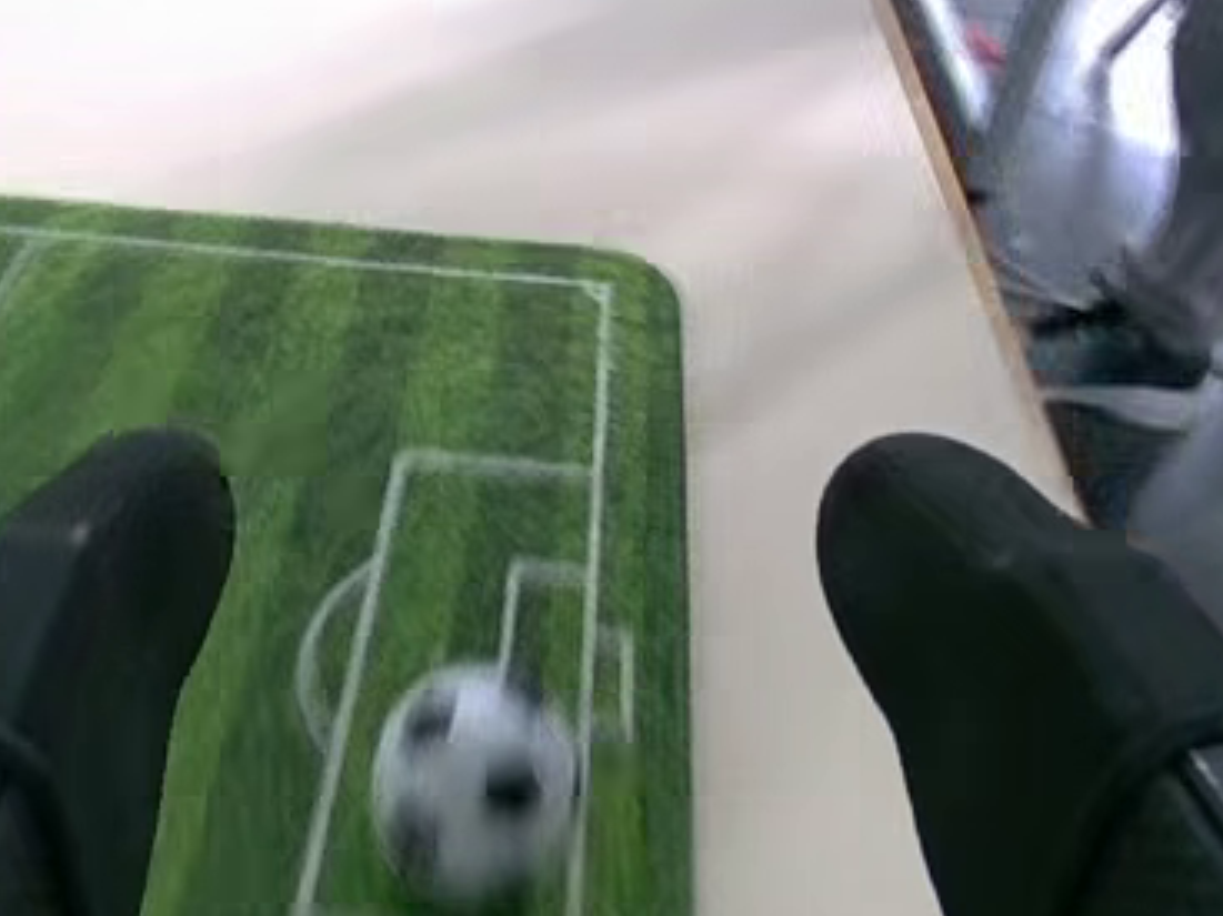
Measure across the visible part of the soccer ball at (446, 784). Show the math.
Real size ≈ 2.4 cm
Endpoints: (374, 784), (578, 784)
Size in the image = 578 − 374 = 204 px
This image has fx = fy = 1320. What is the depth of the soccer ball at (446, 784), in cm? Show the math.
Depth = focal length × real size ÷ size in the image = 1320 × 2.4 ÷ 204 = 15.5 cm
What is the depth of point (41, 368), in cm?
21.9
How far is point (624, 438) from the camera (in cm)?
20.1
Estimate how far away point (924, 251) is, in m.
0.241
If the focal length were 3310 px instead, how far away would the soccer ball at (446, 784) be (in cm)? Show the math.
Depth = focal length × real size ÷ size in the image = 3310 × 2.4 ÷ 204 = 38.9 cm
